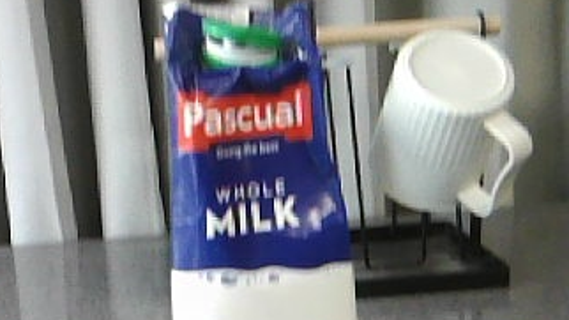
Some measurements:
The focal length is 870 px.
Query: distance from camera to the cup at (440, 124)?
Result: That's 549 mm.
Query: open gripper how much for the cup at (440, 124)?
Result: 96 mm or so.
